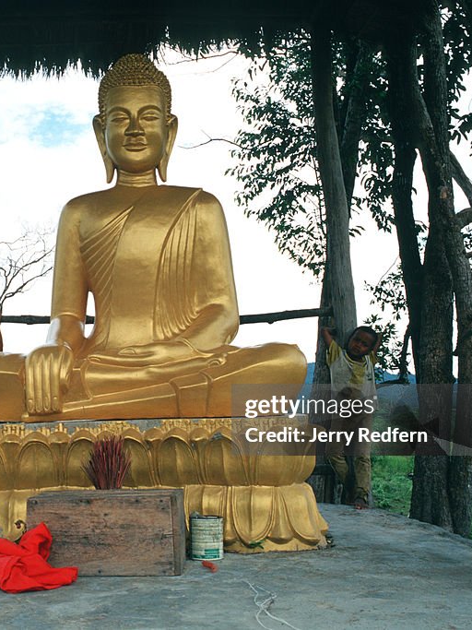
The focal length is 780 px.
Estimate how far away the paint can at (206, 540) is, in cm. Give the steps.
Opposite edges: (205, 515), (205, 560)
Actual span: about 20.0 cm
Apparent span = 560 - 515 = 45 px
Distance = focal length * actual span / apparent span = 780 * 20.0 / 45 = 346.7 cm
